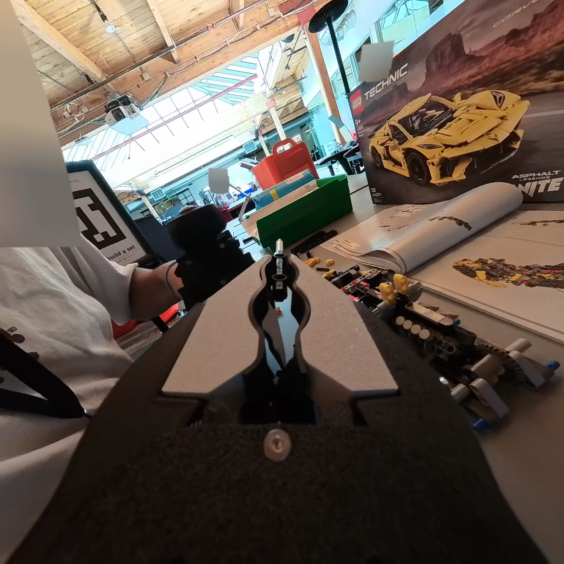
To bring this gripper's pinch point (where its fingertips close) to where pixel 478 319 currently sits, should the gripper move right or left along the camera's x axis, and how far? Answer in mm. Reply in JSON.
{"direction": "right", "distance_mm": 179}

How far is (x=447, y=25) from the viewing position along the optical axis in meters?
0.319

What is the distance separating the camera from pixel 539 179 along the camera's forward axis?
0.310 m

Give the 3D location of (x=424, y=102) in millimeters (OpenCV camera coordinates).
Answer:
(236, -298, 392)

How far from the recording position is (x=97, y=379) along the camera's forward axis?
0.252 metres

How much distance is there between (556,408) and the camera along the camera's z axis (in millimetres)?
140

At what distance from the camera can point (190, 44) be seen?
395.6cm

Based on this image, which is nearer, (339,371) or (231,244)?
(339,371)

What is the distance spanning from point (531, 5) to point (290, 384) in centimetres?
46.8

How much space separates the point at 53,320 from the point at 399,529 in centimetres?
31.7

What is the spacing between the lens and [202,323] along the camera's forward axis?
0.086 m

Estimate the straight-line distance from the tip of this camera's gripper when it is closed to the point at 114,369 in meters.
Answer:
0.260

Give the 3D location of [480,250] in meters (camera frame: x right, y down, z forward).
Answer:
(0.239, -0.038, 0.285)

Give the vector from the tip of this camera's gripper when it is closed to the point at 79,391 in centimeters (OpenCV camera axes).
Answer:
(-19.0, 11.8, 7.1)

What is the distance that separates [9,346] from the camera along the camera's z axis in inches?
7.20

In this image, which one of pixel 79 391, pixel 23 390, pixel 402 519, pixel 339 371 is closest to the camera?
pixel 402 519

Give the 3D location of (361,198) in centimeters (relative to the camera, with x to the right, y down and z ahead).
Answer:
(25.2, -26.6, 75.4)

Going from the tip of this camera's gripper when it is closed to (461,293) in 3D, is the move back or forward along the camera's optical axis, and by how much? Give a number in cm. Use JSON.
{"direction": "forward", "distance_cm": 9.0}

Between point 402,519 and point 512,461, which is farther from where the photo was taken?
point 512,461

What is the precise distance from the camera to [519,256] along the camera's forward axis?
0.251 metres

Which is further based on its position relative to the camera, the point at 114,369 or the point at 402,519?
the point at 114,369

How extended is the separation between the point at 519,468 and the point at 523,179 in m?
0.372

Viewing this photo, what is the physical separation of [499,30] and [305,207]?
1.354ft

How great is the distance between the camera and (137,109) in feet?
12.716

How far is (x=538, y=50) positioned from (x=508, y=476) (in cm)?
41.3

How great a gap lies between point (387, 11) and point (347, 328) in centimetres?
670.7

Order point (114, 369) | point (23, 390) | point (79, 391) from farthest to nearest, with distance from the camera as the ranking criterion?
point (114, 369) > point (79, 391) > point (23, 390)
